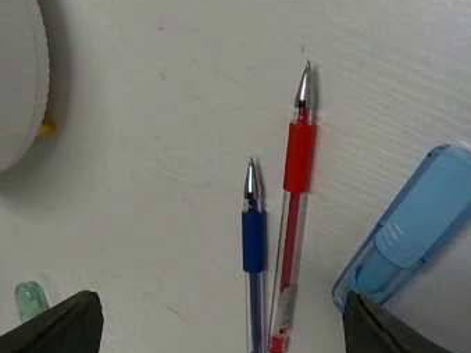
Is the blue highlighter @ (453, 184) less than 0.22 meters from where the fingers end?
A: Yes
B: No
A
Which side would I find the red pen @ (302, 131) on relative to my fingers, left or right?
A: left
B: right
B
Please say distance from gripper finger tip until the blue pen @ (252, 211).
A: 0.068 meters
B: 0.109 meters
B
how far away is the red pen @ (302, 131) from the camera in this shot
A: 0.150 meters
B: 0.228 meters
B
